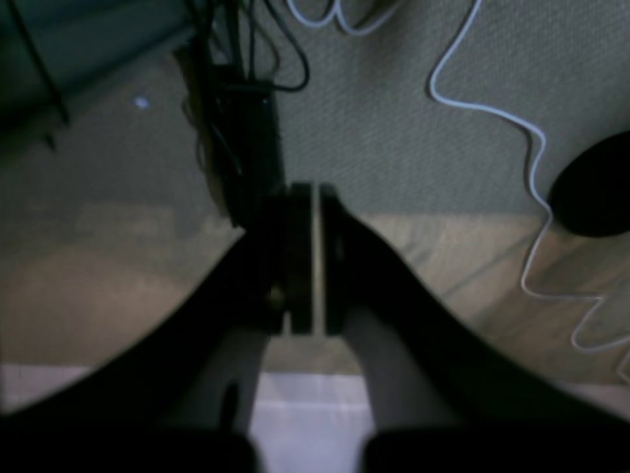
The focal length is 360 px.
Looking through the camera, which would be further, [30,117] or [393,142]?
[393,142]

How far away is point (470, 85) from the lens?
54.9 cm

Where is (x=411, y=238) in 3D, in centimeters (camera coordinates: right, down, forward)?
(19.6, 0.5, 73.4)

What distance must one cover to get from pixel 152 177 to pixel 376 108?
0.413 meters

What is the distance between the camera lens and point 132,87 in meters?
0.551

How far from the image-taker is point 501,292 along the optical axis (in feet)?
2.727

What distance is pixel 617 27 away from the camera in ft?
1.623

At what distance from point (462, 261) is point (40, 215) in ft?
2.851

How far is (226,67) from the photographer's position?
0.489m

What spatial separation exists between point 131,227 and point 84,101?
1.971 ft

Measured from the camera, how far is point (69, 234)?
73.9 cm

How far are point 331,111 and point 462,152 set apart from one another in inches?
9.32

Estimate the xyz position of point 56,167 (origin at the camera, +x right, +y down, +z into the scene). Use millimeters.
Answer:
(-462, -124, 639)

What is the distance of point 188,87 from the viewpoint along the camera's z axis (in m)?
0.554

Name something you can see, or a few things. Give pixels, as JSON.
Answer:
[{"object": "white cable", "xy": [532, 171]}]

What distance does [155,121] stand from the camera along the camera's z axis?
0.588 metres

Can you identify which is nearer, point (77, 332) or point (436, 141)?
point (436, 141)

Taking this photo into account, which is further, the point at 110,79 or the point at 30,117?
the point at 110,79
